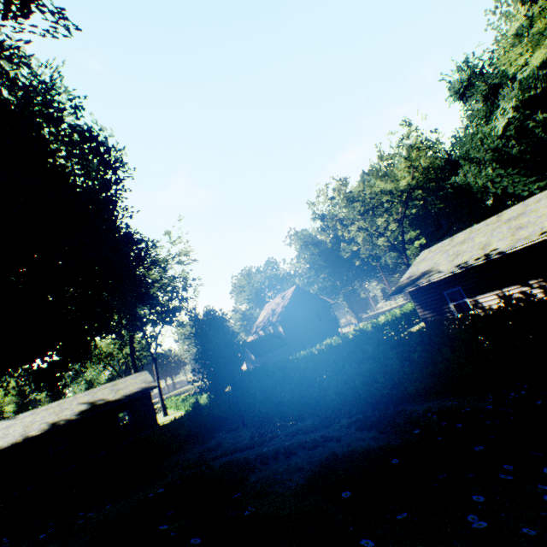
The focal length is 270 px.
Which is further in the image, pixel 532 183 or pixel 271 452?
pixel 532 183

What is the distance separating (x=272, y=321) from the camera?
4241cm

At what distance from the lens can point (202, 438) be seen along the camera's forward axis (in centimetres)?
1939

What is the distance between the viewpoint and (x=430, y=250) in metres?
20.7

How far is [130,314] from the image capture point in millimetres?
22984

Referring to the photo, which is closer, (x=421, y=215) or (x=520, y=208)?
(x=520, y=208)

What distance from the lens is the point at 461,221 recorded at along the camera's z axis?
244 feet

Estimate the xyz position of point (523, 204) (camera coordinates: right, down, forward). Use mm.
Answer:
(14711, -4049, 16094)

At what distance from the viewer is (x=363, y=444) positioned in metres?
4.08

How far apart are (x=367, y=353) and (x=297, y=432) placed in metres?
3.74

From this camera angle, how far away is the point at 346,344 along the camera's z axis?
28828mm

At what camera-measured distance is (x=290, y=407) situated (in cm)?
1423

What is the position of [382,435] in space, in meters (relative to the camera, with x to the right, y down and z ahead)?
(1.76, 2.61, 4.41)

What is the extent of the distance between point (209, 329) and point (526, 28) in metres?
58.1

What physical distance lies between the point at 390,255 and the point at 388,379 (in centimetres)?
6650

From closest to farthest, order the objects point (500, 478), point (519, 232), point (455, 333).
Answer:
1. point (500, 478)
2. point (455, 333)
3. point (519, 232)

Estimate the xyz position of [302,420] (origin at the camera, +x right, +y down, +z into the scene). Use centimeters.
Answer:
(156, 803, 1489)

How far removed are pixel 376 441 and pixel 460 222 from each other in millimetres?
84523

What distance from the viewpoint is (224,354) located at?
18719 mm

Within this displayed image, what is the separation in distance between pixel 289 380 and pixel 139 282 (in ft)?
54.2

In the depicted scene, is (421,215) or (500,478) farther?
(421,215)

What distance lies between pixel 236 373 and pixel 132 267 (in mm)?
10998

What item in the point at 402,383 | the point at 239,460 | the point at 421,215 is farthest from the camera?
the point at 421,215
